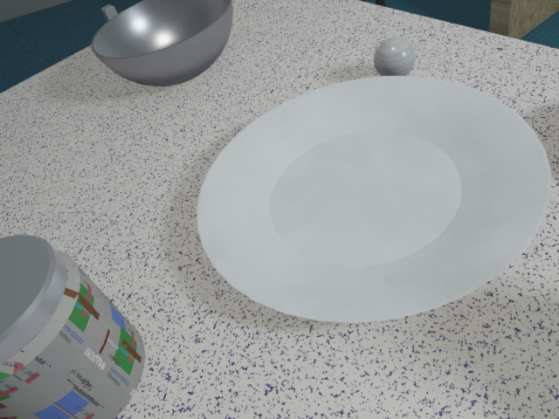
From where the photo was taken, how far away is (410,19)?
0.55m

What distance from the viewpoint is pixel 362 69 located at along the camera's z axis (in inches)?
19.59

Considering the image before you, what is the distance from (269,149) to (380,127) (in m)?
0.10

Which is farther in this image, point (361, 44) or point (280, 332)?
point (361, 44)

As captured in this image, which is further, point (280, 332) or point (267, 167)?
point (267, 167)

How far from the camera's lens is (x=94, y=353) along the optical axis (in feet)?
0.86

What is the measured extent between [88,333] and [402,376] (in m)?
0.17

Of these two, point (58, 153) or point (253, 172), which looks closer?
point (253, 172)

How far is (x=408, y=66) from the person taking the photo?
447mm

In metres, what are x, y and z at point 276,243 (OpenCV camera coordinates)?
(-0.002, 0.026, 0.352)

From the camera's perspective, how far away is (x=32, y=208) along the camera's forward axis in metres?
0.47

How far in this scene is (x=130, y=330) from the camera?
30.6cm

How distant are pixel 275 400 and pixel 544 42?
1783mm

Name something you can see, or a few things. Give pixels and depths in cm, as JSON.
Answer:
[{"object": "bowl", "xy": [162, 31], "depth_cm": 63.5}, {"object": "ball", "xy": [394, 57], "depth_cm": 44.0}]

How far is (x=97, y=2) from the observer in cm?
321.1

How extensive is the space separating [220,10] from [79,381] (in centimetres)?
48.6

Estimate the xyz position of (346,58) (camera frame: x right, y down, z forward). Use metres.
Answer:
(0.073, -0.165, 0.521)

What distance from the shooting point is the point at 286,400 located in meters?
0.28
